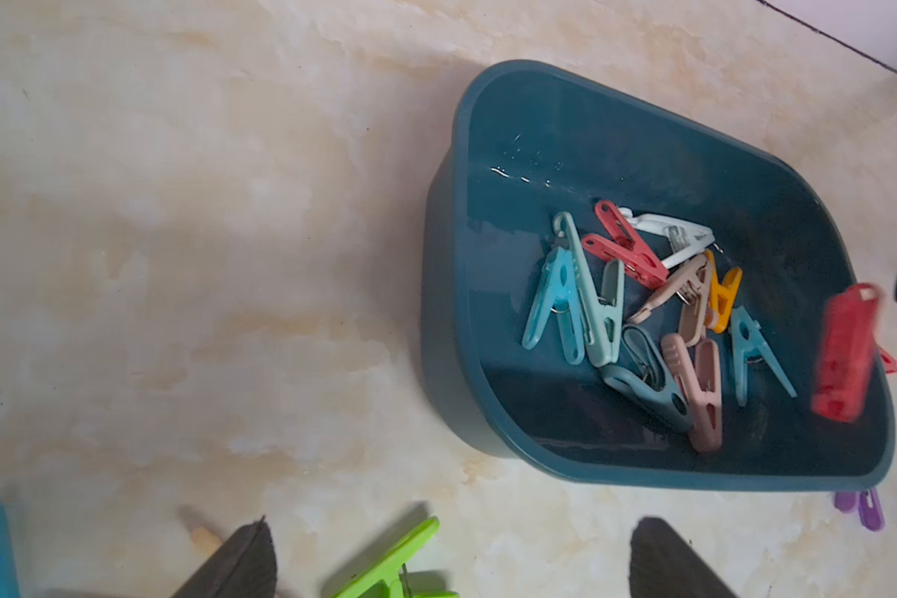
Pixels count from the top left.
**Question:** Gripper aimed at the dark teal storage box at [561, 143], within 4 cm?
**Answer:** no

**Question:** Could you estimate how far the red clothespin at [625, 248] is from the camera in centimeters?
**Answer:** It's 28.8 cm away.

**Question:** My fingers vs the red clothespin at [625, 248]: how far apart, left to right in centimeters?
**Answer:** Looks like 10.6 cm right.

